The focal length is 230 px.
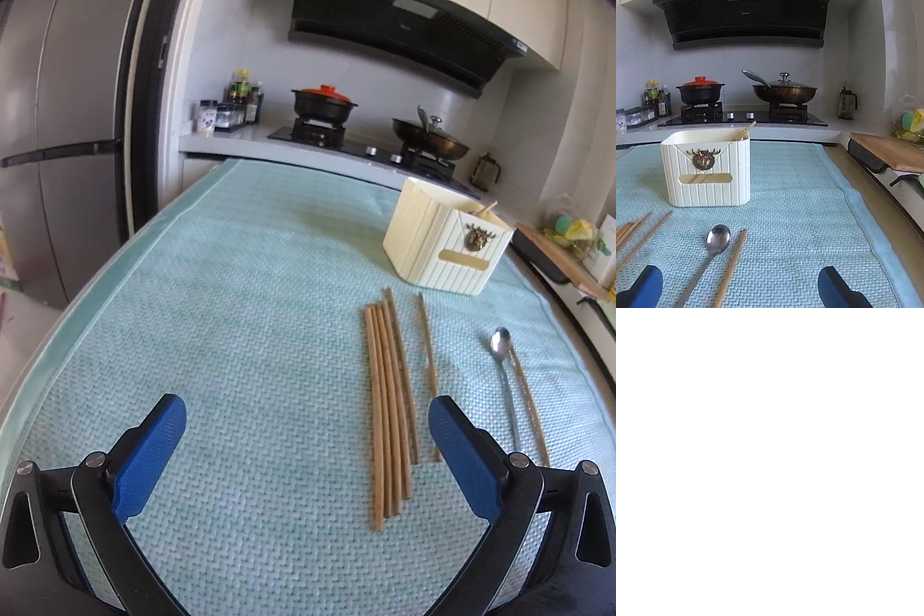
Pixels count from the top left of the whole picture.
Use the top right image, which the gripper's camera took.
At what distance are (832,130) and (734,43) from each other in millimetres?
794

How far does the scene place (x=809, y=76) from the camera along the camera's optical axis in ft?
4.498

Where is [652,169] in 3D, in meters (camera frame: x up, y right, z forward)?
(-0.034, -0.339, 0.602)

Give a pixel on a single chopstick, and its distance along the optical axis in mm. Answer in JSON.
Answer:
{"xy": [718, 299], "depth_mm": 211}

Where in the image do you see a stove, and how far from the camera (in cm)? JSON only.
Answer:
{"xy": [743, 117], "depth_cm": 102.1}

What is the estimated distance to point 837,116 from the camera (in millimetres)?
1418

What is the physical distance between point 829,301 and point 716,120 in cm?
99.1

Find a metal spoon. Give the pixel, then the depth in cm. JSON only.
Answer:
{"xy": [701, 270], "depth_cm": 25.7}

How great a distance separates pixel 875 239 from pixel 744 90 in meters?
1.233

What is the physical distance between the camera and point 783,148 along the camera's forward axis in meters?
0.803

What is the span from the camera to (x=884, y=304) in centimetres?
20.8

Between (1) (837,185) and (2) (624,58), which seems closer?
(1) (837,185)

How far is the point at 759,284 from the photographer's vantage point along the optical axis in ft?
0.793

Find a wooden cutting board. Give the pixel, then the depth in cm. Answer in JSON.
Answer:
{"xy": [899, 159], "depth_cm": 50.7}

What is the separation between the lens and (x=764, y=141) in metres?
0.867

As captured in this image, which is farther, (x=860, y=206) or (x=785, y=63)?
(x=785, y=63)

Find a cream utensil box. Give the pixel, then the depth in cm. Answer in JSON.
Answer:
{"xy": [707, 171], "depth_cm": 39.1}

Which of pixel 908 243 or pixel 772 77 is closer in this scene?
pixel 908 243

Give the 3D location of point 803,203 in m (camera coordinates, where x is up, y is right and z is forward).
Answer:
(-0.096, 0.068, 0.443)

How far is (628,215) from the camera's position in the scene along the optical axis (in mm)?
370

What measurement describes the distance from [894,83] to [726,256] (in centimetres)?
100.3

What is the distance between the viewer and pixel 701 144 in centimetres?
37.7
